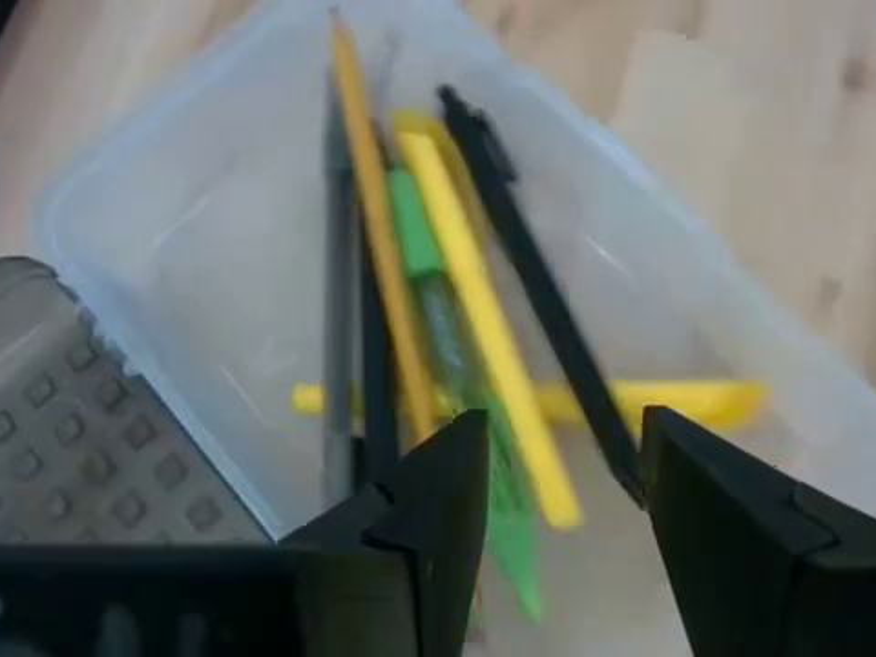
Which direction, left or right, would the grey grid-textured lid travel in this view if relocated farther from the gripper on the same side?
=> left
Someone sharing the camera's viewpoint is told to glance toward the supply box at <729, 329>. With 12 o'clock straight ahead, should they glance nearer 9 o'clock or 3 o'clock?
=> 3 o'clock
